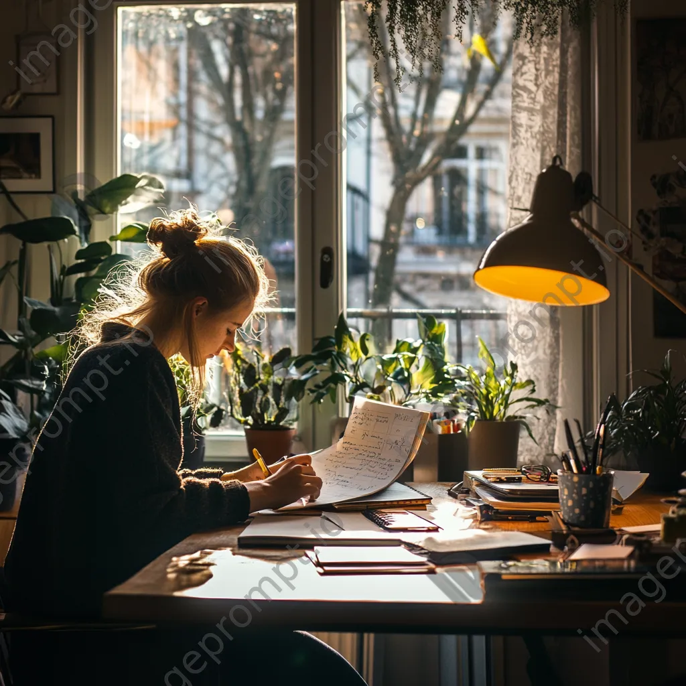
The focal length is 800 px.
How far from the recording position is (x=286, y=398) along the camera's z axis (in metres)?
2.29

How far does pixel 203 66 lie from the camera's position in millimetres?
2641

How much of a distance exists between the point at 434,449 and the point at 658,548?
1.03 metres

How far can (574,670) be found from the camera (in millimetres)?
2238

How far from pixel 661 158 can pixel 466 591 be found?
1722 mm

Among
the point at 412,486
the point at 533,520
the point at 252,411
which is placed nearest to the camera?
the point at 533,520

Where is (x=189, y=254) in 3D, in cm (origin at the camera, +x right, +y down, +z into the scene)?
(-30, -17, 157)

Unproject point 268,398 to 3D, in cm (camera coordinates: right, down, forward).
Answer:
(-22, 16, 235)

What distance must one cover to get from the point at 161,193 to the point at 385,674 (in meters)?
1.57

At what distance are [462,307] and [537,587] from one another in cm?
163

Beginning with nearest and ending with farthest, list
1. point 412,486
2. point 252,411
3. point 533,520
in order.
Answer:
point 533,520 < point 412,486 < point 252,411

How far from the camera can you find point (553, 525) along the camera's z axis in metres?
1.35

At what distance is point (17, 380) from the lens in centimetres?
221

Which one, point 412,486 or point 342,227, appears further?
point 342,227

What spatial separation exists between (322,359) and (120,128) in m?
1.09

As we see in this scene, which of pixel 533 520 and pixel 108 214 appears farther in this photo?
pixel 108 214

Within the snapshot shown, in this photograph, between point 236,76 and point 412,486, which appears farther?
point 236,76

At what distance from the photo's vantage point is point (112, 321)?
1.48 metres

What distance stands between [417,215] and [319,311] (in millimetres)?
436

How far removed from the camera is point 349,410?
2.52 metres

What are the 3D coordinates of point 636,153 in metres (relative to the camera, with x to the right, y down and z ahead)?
(0.85, -0.55, 2.32)

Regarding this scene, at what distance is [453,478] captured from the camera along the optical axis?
2.07m

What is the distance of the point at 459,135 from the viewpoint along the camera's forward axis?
2.54m
